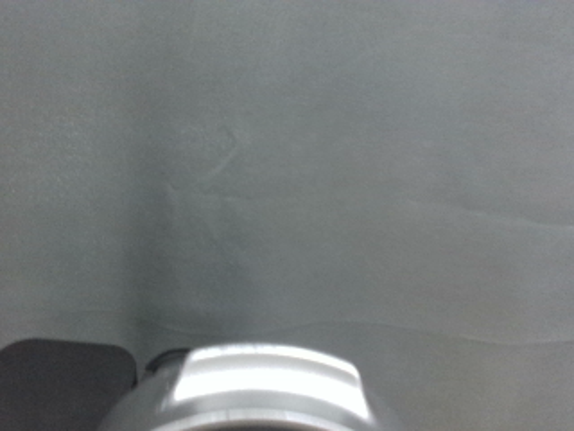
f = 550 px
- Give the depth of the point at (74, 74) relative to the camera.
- ~0.390 metres
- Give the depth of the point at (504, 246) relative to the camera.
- ~0.479 metres
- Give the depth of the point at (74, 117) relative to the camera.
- ~0.402 metres
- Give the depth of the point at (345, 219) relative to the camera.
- ~0.455 metres
